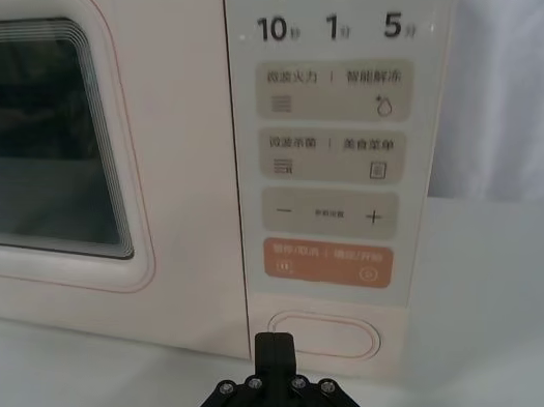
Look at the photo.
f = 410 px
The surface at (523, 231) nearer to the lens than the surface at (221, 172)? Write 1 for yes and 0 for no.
0
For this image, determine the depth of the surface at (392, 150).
That's 6.4 in.
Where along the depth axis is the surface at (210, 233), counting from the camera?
Roughly 7.9 in from the viewpoint.
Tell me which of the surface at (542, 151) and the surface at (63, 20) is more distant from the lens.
It's the surface at (542, 151).
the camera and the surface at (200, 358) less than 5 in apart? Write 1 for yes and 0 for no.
0
